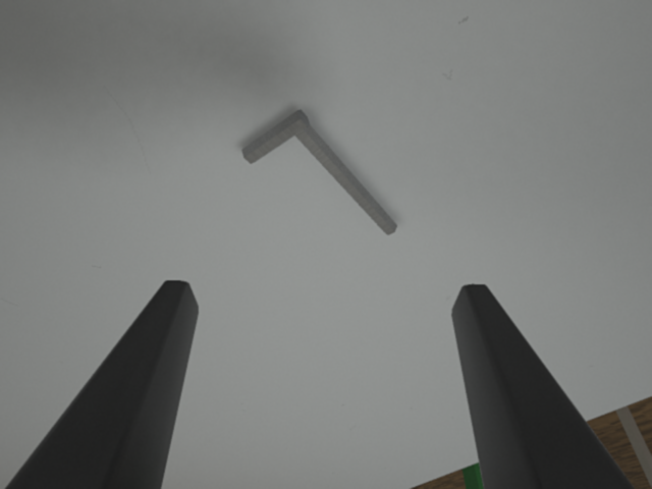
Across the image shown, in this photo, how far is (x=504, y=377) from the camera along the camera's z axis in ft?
0.271

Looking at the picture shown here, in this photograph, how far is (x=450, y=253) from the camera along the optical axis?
228 millimetres

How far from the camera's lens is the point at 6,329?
0.976ft

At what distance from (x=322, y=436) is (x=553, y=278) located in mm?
358

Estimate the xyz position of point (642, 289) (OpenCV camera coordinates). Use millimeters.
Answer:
(202, 29, 254)

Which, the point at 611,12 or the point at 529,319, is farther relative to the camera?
the point at 529,319

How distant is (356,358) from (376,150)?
0.205 metres

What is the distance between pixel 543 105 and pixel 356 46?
80 mm

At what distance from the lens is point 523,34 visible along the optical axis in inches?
5.49

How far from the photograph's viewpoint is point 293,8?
0.134 metres

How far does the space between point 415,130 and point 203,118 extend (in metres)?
0.089

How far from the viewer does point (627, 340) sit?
0.305 m

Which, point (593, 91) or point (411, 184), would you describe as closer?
point (593, 91)

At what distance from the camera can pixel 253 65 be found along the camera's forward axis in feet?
0.487

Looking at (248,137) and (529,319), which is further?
(529,319)

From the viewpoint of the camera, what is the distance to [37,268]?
9.50 inches

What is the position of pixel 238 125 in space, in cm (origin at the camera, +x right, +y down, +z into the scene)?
(-3.7, -5.0, 16.7)

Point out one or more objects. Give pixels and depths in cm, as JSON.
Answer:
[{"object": "hex key", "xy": [325, 156], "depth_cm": 17.0}]
